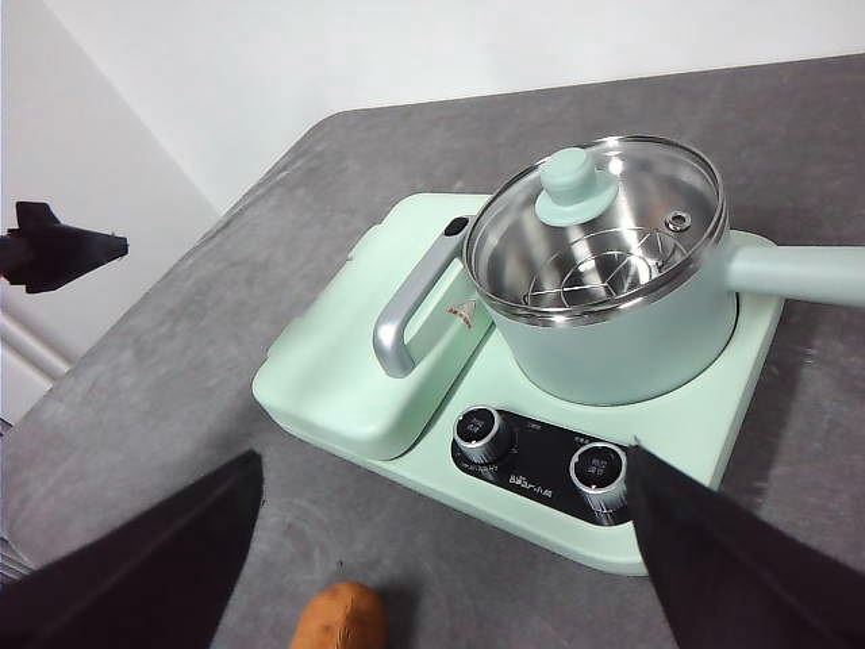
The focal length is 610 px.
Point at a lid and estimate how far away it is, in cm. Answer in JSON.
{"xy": [596, 230], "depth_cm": 35.9}
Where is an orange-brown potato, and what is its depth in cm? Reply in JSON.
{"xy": [343, 618], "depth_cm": 37.1}
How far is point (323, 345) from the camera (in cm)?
49.2
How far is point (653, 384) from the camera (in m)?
0.368
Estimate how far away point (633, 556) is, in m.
0.321
